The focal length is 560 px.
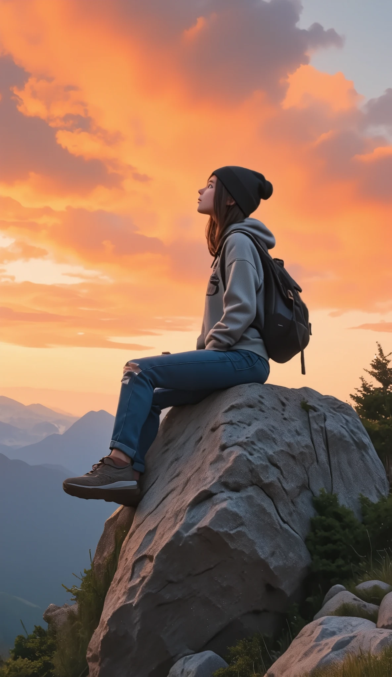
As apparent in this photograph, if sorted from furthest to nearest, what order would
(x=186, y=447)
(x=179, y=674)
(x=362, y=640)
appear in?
(x=186, y=447)
(x=179, y=674)
(x=362, y=640)

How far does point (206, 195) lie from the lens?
5676 millimetres

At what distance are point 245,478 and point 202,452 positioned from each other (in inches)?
24.9

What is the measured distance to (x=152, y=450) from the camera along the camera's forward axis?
5840 mm

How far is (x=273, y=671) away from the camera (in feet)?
11.4

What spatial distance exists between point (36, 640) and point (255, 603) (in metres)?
4.31

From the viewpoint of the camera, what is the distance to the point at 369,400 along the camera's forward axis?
10805 millimetres

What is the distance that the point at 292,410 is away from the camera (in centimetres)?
533

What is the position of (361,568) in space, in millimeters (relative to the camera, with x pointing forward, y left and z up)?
(4625, -1373, -1918)

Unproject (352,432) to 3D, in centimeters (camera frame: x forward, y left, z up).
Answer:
(559, -157, -95)

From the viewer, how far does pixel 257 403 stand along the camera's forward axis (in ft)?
16.5

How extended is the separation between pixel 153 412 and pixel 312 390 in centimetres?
170

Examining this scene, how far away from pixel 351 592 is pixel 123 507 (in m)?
2.63

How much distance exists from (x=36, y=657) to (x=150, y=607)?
3.61 metres

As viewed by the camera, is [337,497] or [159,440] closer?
[337,497]

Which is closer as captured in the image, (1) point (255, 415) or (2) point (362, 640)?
(2) point (362, 640)

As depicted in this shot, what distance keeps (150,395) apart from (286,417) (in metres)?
1.28

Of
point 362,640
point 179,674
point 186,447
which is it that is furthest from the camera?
point 186,447

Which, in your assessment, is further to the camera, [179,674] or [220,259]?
[220,259]

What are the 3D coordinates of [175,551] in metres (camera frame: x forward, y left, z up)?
(4.32, 0.16, -1.66)

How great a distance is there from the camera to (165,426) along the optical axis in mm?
5980

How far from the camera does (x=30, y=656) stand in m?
7.15

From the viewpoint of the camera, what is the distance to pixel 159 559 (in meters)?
4.38
